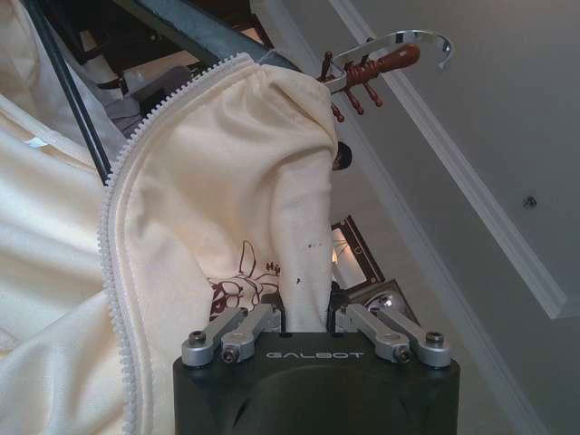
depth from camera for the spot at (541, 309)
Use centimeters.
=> 244.9 centimeters.
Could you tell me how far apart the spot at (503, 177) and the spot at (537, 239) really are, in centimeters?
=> 48.1 centimeters.
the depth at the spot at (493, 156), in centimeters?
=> 248.2 centimeters.
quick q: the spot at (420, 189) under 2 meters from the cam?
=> No.
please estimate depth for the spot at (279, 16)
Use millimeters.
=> 4830 millimeters.
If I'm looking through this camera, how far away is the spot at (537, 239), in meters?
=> 2.400 meters.
